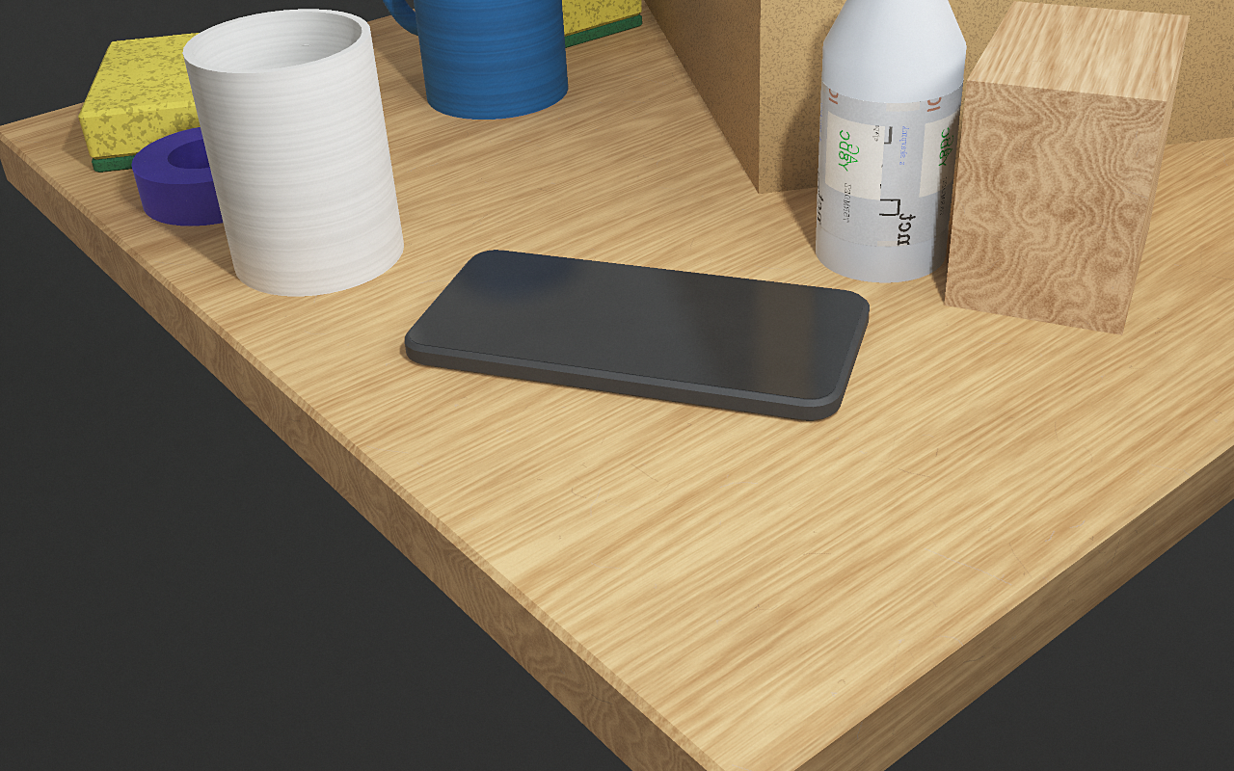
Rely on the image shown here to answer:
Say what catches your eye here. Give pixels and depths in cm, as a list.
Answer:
- block (1062, 163): 42.5 cm

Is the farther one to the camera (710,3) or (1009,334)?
(710,3)

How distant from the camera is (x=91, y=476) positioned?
6.108ft

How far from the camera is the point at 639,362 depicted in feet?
1.424

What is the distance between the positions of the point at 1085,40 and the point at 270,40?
29.5cm

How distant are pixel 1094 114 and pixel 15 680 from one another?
4.822ft

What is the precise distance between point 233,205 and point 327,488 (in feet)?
4.483

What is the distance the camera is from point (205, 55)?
488 mm

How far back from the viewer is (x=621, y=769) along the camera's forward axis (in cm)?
139.0

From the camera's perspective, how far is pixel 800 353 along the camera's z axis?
0.434 m

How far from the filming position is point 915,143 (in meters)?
0.455

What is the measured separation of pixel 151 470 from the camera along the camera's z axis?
6.122 feet

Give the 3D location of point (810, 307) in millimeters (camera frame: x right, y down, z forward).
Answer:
(66, -27, 457)

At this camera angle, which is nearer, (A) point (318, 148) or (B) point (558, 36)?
(A) point (318, 148)

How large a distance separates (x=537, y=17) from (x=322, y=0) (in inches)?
126.05

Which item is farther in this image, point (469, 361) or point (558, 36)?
point (558, 36)

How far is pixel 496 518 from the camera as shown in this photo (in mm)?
385

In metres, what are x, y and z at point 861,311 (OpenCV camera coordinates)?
(0.083, -0.025, 0.454)
